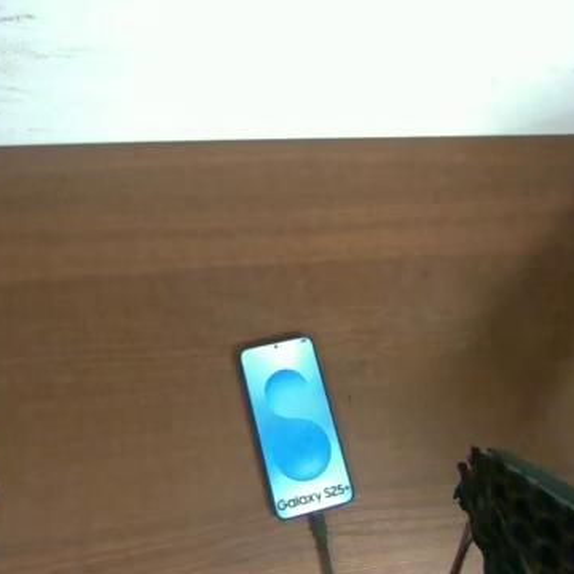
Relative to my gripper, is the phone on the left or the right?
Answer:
right
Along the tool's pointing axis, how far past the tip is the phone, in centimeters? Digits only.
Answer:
31.0
